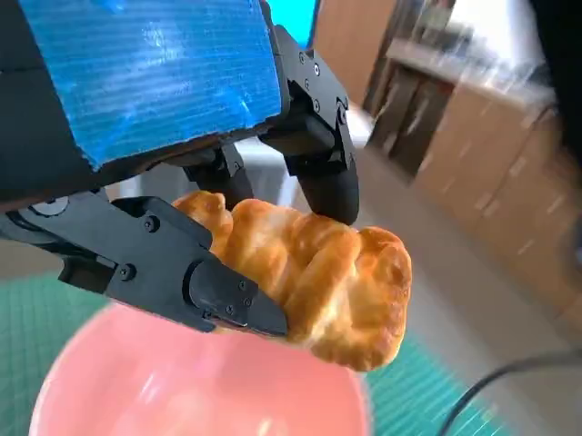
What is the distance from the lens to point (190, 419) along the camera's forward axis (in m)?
0.282

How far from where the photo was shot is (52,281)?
1.291 feet

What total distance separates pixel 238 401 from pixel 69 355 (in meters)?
0.144

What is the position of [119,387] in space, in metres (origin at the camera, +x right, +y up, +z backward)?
(-0.122, -0.120, -0.253)

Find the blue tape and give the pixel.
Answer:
[155,74]

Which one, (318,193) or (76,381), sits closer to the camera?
(318,193)

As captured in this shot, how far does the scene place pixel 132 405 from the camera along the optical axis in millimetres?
261

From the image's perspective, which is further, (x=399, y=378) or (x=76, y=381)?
(x=399, y=378)

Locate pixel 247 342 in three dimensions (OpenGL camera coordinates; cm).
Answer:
(-3.6, -10.5, -30.5)

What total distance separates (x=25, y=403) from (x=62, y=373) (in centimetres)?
12.9

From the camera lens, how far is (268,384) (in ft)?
0.975

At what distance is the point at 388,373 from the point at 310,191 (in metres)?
0.305

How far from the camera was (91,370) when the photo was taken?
227mm

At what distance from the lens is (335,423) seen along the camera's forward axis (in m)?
0.251

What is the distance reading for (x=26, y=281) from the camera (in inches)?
15.17

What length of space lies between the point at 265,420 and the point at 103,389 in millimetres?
128

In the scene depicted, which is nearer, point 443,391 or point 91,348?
point 91,348

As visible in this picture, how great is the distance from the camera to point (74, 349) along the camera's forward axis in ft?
0.699
